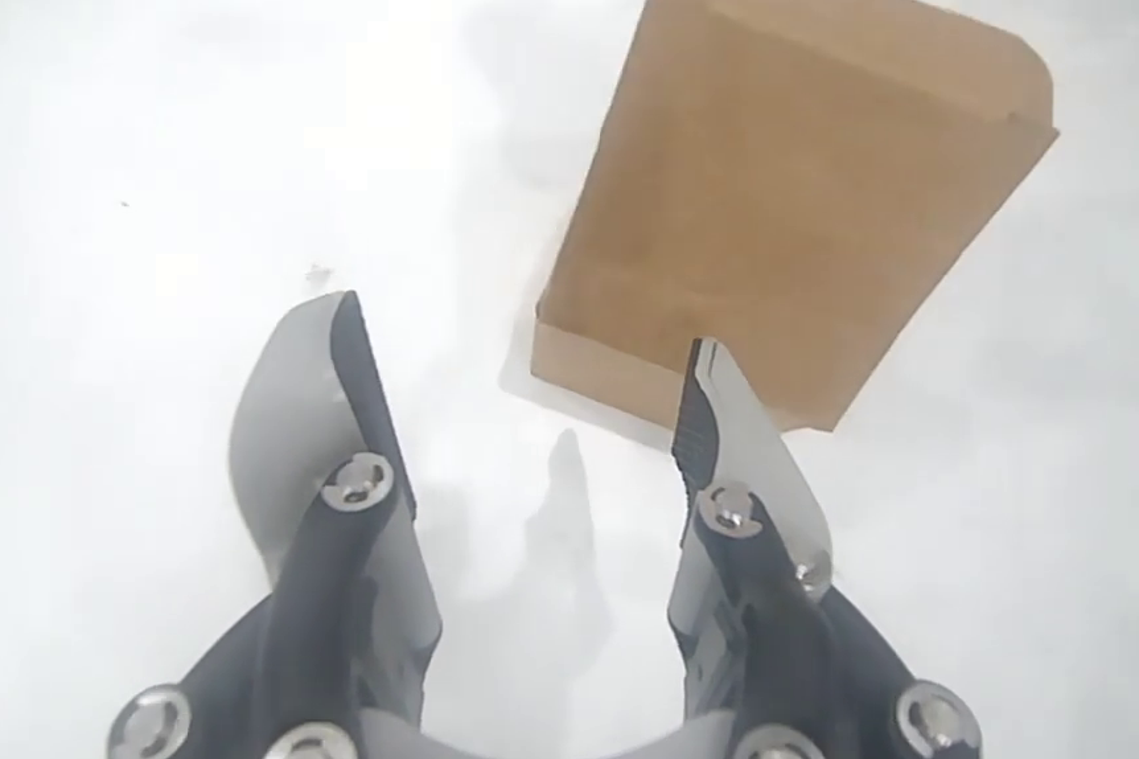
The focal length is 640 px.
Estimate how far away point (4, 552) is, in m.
0.21
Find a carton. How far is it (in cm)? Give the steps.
Location: (805, 188)
Endpoints: (599, 140), (946, 273)
Apparent span = sqrt((946 - 599)^2 + (273 - 140)^2) = 372 px
True span: about 7.9 cm
Depth = focal length * true span / apparent span = 640 * 7.9 / 372 = 13.6 cm
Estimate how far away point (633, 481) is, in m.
0.23
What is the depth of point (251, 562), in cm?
21.7
